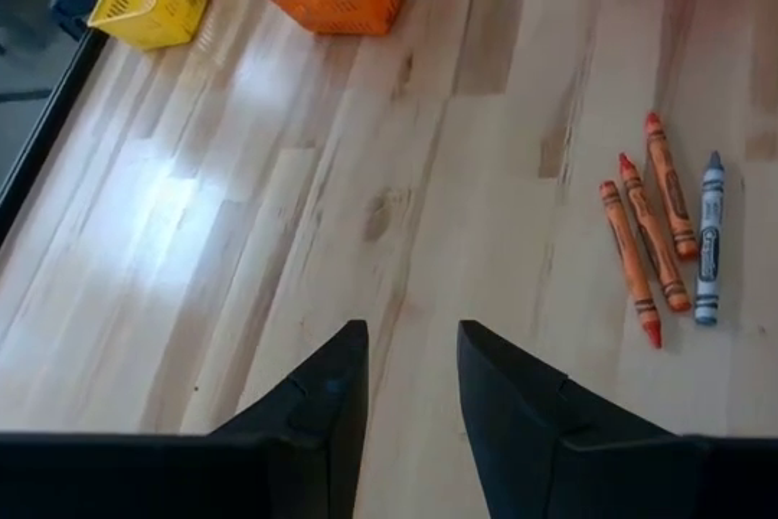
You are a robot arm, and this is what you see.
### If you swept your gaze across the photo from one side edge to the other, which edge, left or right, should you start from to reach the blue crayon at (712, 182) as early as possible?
right

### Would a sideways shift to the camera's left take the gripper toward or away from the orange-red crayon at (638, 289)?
away from

